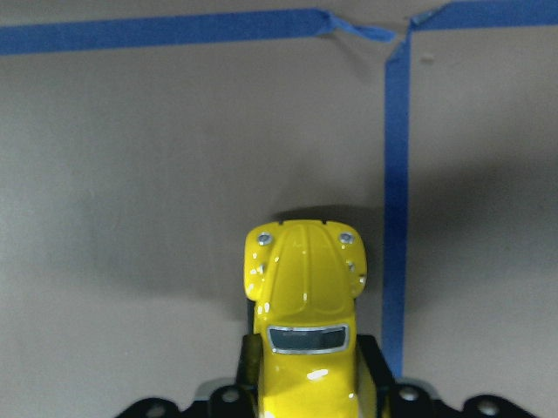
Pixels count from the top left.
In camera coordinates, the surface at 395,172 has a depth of 17.0 cm.
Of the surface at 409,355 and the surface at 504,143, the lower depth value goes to the surface at 504,143.
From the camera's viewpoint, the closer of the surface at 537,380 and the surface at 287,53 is the surface at 287,53.
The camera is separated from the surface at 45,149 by 16.2 cm.
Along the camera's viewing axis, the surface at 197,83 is 15.8 cm out.
